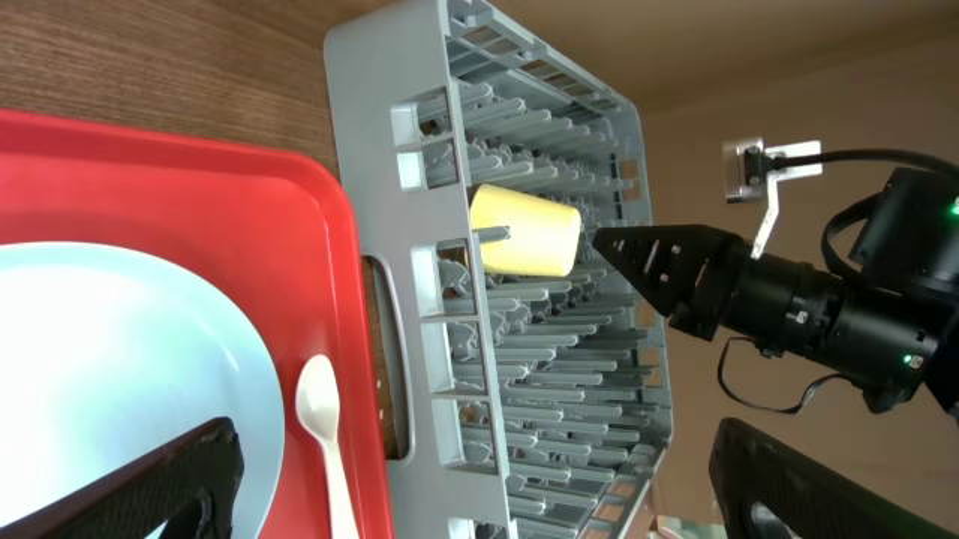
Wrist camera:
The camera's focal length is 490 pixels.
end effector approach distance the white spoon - 166 mm
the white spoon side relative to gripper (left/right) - left
